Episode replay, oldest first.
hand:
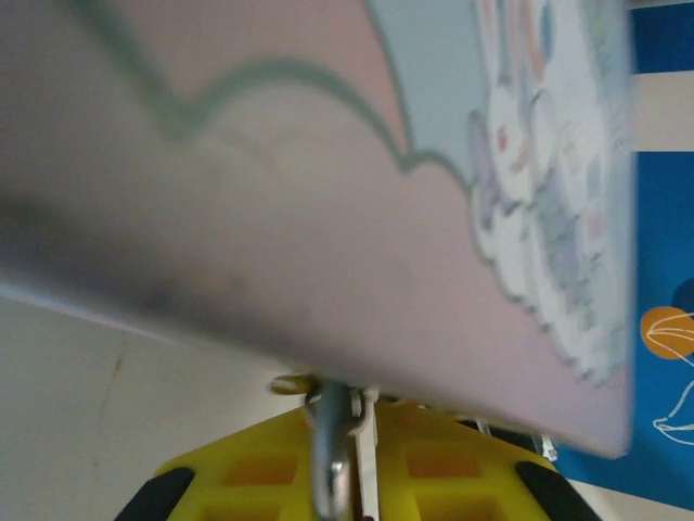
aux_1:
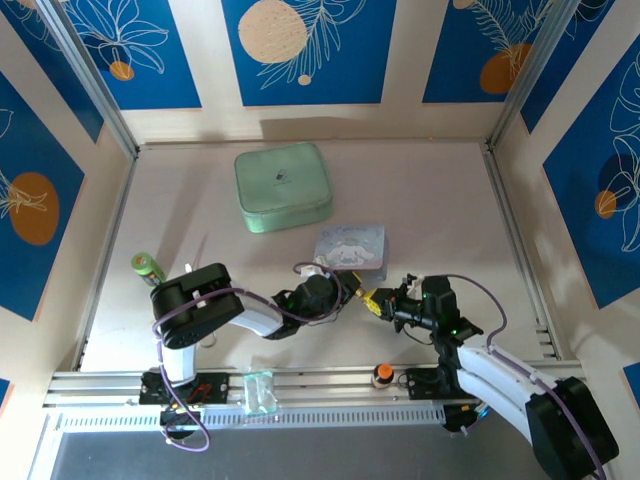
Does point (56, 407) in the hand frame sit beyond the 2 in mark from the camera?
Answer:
yes
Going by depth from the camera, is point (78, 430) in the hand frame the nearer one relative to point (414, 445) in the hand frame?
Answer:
no
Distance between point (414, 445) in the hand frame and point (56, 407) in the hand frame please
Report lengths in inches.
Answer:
3.0 in
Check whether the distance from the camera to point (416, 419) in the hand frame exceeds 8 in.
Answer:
no
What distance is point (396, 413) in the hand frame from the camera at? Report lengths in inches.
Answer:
3.2 in
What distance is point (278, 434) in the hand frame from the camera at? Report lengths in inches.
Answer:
2.9 in
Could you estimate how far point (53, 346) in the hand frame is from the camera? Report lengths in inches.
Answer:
3.5 in
